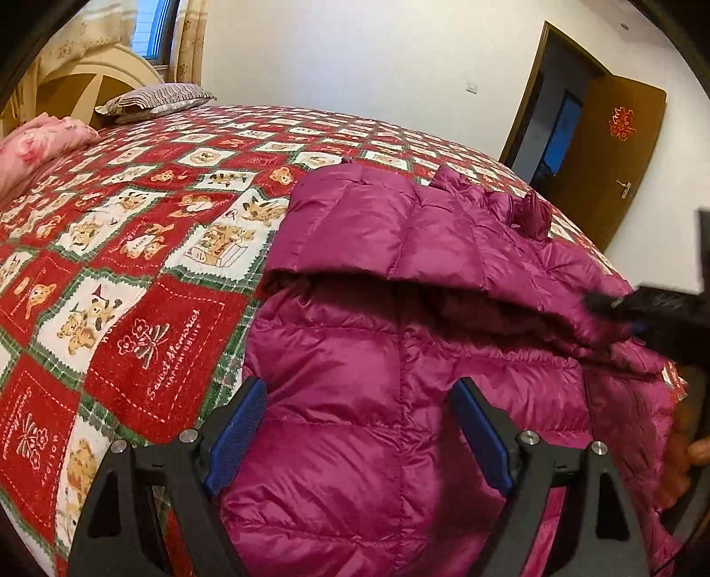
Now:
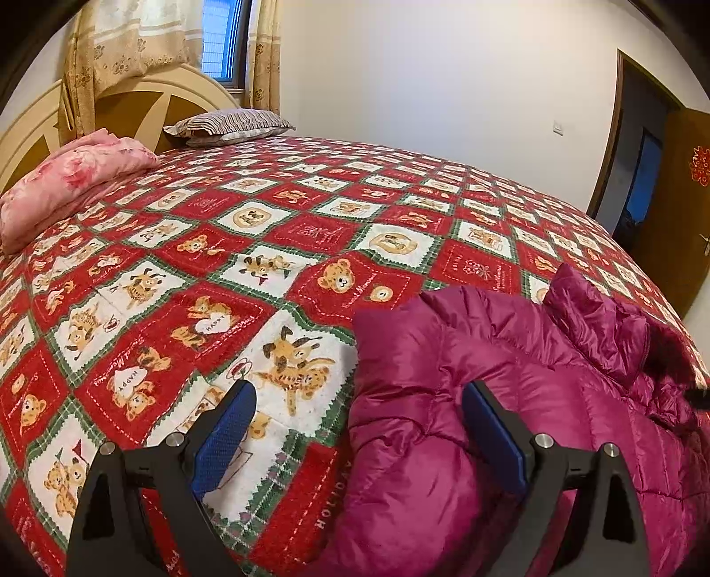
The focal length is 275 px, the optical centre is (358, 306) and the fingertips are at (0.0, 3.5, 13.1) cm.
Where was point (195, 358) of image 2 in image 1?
[192, 220]
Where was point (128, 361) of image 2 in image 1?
[136, 235]
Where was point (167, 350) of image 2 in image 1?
[168, 222]
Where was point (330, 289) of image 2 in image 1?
[278, 181]
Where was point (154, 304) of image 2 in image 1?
[147, 206]
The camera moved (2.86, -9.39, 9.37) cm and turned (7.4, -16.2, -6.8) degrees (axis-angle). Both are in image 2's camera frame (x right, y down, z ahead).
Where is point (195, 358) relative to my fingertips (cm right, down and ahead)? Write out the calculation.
In image 1: (192, 220)
Lens distortion: too large to triangulate
Estimated depth: about 15.0 cm
Right of the camera: about -10.4 cm
Down from the camera: about 3.4 cm
Offset = (right, down, depth) - fingertips = (-10.4, 3.4, 15.0) - (0.0, 3.5, 13.1) = (-10.4, -0.1, 1.9) cm
Between the fingers? no
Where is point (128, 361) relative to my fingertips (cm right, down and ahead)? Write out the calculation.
In image 1: (136, 235)
Lens distortion: noticeable, but triangulation still works here
With the camera's turn undone = (136, 235) rotated by (-7.4, 16.2, 6.8) degrees = (252, 263)
Shift in x = 252 - 128 = 124 px
Pixels from centre = 252 - 358 = -106 px
Depth = (focal length * move right - pixels from centre * move ahead) / shift = (275 * 2.86 - (-106) * 9.37) / 124 = (786.5 - (-993.22)) / 124 = 1779.72 / 124 = 14.4 cm
Right of the camera: about -16.8 cm
Down from the camera: about 4.0 cm
Offset = (right, down, depth) - fingertips = (-16.8, 4.0, 14.4) - (0.0, 3.5, 13.1) = (-16.8, 0.5, 1.3) cm
Between the fingers? no
